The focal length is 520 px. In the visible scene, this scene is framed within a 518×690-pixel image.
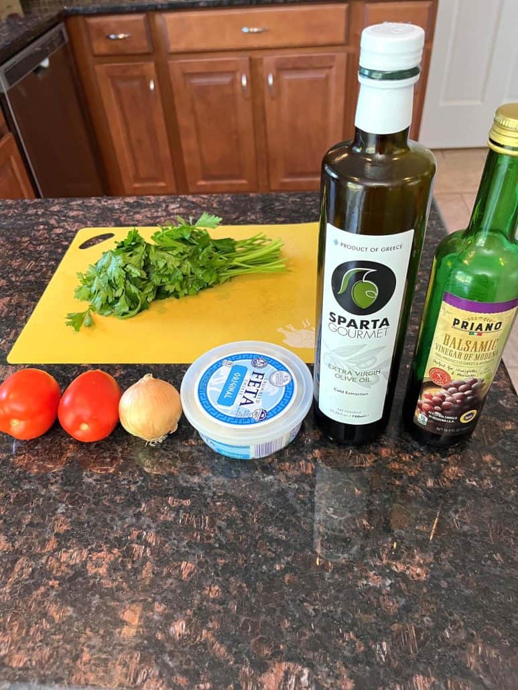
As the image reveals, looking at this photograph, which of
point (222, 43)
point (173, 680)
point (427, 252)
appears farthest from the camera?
point (222, 43)

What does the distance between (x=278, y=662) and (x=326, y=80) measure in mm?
2267

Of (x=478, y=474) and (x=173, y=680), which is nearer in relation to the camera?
(x=173, y=680)

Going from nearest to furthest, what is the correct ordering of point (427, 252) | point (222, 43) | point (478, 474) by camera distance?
point (478, 474) → point (427, 252) → point (222, 43)

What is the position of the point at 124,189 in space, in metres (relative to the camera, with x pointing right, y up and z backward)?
(-0.67, 0.78, -2.62)

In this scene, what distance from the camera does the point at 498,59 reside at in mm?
2754

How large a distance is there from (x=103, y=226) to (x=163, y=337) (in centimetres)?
38

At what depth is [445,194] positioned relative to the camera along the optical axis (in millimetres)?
2682

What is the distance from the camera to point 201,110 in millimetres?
2309

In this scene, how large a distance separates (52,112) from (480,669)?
2303 millimetres

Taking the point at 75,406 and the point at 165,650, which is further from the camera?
the point at 75,406

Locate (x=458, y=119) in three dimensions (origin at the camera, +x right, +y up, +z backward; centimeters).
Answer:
(113, 129, -298)

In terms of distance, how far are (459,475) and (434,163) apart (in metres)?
0.32

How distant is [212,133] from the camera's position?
7.80ft

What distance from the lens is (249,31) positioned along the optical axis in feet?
6.86

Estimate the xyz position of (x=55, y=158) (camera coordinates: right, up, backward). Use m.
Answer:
(-0.84, 0.77, -2.16)

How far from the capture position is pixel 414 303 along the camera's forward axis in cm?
79

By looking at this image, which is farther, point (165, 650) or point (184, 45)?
point (184, 45)

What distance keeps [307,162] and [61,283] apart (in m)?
1.82

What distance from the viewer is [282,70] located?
7.17 ft

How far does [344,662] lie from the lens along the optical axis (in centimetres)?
43

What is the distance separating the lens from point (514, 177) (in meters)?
0.43

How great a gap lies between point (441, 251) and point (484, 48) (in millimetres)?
2842
